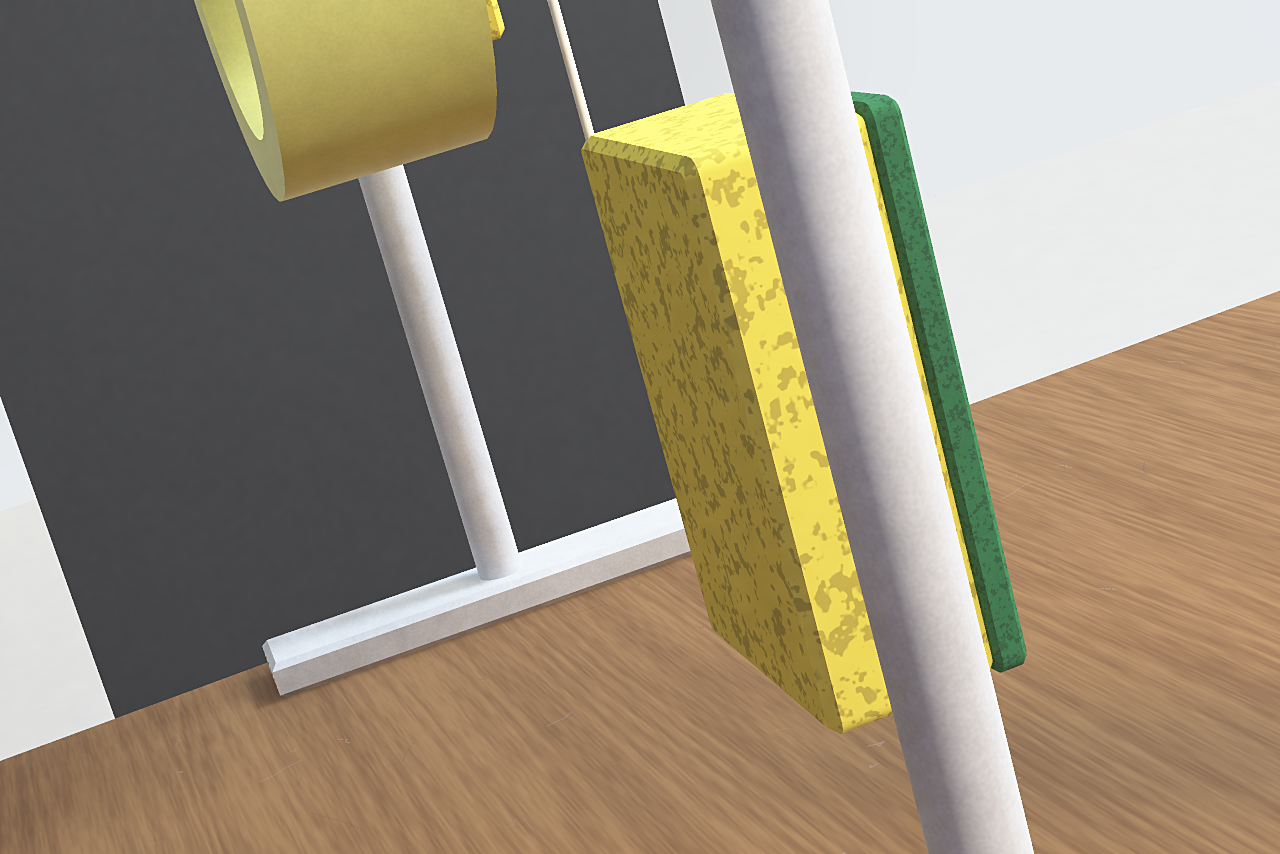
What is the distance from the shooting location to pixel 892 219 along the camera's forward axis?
13.66 inches

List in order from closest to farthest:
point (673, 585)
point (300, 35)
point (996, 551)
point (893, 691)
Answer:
point (893, 691) → point (996, 551) → point (300, 35) → point (673, 585)

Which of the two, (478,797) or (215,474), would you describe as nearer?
(478,797)

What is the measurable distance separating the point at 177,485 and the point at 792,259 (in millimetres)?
1231

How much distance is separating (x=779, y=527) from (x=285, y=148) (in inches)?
6.18

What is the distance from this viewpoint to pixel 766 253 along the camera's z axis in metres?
0.34

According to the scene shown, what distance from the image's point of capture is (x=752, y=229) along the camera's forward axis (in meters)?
0.34

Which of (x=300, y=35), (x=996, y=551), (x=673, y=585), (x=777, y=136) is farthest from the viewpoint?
(x=673, y=585)

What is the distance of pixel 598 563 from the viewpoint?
2.302ft

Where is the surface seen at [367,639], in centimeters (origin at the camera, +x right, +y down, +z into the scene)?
(-8.6, 6.7, 68.5)

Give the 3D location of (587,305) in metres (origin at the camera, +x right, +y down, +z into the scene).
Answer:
(-0.037, -0.086, 1.536)

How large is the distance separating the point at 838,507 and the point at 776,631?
3.1 centimetres

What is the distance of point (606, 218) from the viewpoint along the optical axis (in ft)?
1.29

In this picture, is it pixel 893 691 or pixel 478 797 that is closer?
pixel 893 691

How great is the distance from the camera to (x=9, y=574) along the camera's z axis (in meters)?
3.86

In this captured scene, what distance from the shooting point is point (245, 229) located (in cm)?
145.0

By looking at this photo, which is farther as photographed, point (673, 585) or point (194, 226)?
point (194, 226)

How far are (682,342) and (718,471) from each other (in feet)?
0.08

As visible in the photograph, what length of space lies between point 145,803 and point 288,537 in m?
0.87

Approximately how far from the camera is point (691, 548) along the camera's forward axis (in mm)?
414

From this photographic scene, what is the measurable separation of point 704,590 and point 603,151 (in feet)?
0.29

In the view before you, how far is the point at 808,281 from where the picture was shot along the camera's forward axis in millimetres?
279

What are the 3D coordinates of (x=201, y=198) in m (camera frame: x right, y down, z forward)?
(-0.291, -0.152, 1.437)
